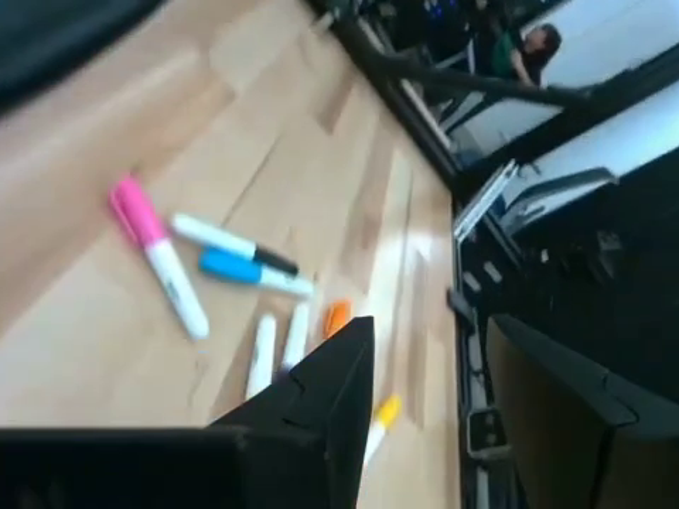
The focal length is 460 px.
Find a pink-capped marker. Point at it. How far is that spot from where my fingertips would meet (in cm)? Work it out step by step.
Where the fingertips would meet: pixel (435, 339), depth ≈ 11.0 cm
Pink-capped marker: pixel (130, 204), depth ≈ 22.1 cm
Forward = object depth − fingertip depth = 22.1 − 11.0 = 11.1 cm
Right of the fingertips ≈ -13.8 cm
Down from the fingertips ≈ -4.6 cm
Total distance = √(forward² + right² + down²) = √(11.1² + (-13.8)² + (-4.6)²) = 18.3 cm
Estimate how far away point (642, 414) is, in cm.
6.1
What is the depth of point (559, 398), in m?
0.071
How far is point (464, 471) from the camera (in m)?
0.386
